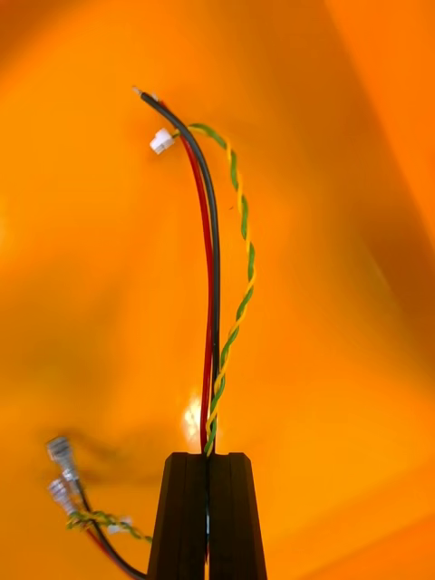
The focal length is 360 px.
Point x=172, y=133 and point x=149, y=390: which is further from the camera?
[A] point x=149, y=390
[B] point x=172, y=133
Answer:
[A] point x=149, y=390
i need the depth for point x=53, y=556
[A] 27.6 cm
[B] 10.2 cm
[C] 16.8 cm
Answer:
[C] 16.8 cm
Based on this photo, what's the distance between point x=56, y=120 and point x=121, y=355?
[A] 30.6 cm
[B] 7.6 cm
[C] 15.2 cm
Answer:
[B] 7.6 cm
the depth at point x=121, y=355?
[A] 12.6 cm
[B] 6.5 cm
Answer:
[A] 12.6 cm
Measure point x=375, y=91 to point x=53, y=556, straight line.
[A] 12.8 cm
[B] 22.8 cm
Answer:
[B] 22.8 cm
